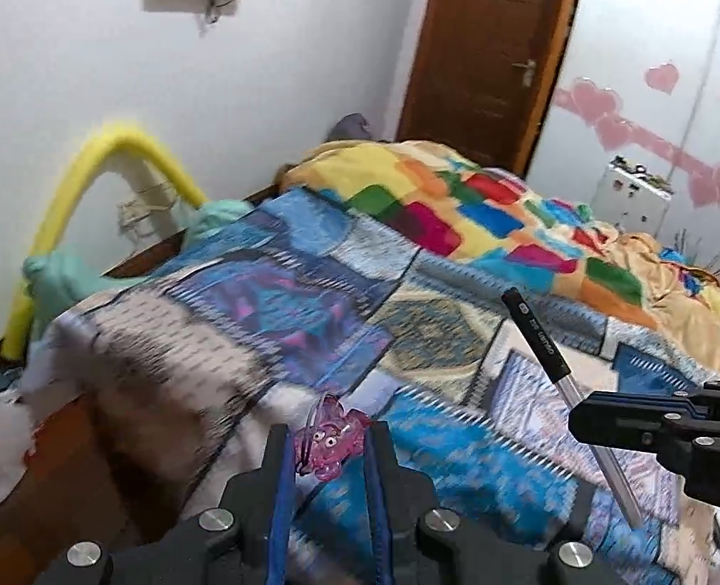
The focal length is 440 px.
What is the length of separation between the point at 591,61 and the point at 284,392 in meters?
2.299

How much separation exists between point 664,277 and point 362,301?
3.496 feet

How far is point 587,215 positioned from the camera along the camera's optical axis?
131.1 cm

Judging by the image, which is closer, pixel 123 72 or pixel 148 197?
pixel 123 72

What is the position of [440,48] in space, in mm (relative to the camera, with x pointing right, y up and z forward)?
(569, 1679, 2637)

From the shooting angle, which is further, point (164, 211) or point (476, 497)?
point (164, 211)

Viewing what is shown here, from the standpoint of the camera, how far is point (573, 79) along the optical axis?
190.0cm

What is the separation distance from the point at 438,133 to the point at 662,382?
261.9 centimetres

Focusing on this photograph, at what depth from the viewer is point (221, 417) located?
40.6 cm

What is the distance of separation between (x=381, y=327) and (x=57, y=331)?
0.436m

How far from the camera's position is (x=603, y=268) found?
30.97 inches

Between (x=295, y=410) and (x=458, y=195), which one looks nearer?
(x=295, y=410)

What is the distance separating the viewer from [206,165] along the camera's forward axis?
1446 millimetres

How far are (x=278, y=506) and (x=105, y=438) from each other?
0.664m

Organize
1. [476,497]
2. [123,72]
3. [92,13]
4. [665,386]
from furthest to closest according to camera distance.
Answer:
[123,72] > [92,13] > [665,386] > [476,497]

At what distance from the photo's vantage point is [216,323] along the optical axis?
487mm

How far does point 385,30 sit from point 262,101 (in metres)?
1.266

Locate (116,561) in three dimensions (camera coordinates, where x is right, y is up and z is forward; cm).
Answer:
(-4.6, -5.1, 6.3)

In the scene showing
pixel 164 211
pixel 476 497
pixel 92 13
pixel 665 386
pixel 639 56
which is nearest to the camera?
pixel 476 497

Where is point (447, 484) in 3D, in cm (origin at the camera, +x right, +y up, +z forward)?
(9.3, -19.6, 41.7)

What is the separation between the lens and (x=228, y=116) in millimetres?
1448

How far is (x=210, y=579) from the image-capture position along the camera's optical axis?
0.062 m

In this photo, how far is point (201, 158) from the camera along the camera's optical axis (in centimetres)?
140.7
